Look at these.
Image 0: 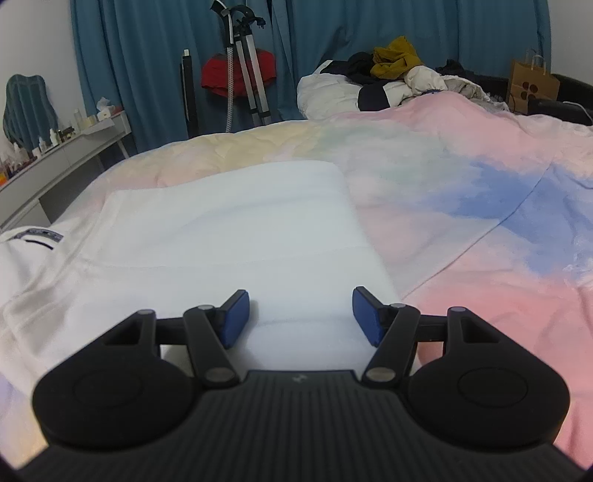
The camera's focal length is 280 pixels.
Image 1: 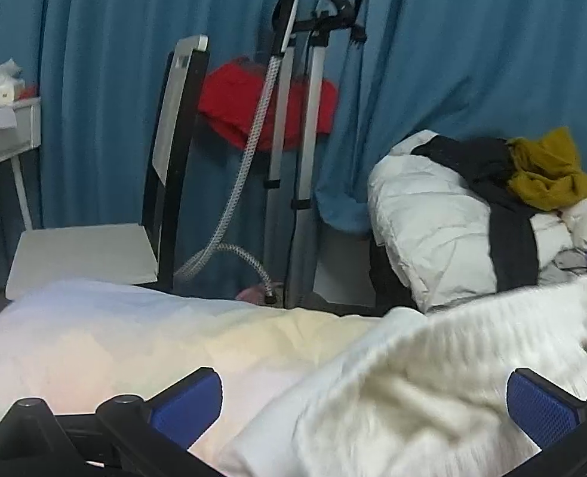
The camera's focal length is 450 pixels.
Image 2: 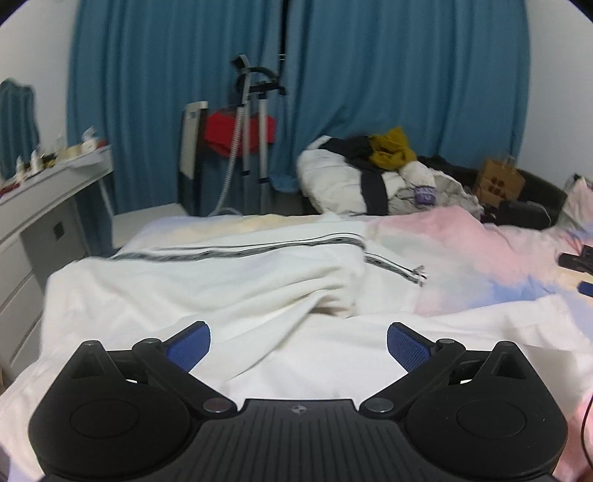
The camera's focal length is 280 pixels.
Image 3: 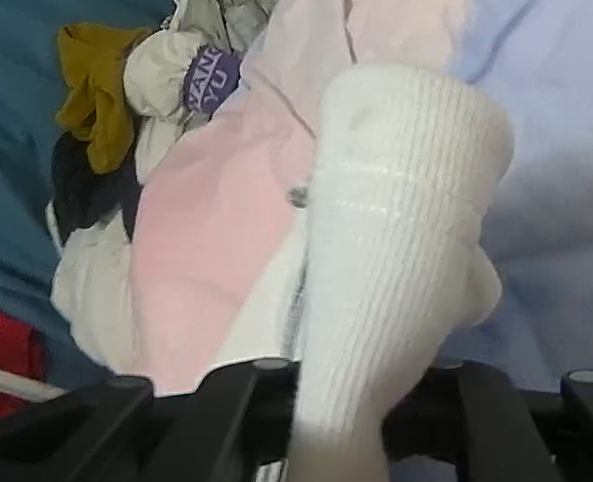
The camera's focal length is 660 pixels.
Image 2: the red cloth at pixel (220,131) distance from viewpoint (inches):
54.3
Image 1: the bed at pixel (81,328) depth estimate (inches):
15.3
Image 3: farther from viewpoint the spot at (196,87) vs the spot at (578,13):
spot at (196,87)
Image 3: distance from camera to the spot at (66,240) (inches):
43.0
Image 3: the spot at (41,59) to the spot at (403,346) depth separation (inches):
45.0
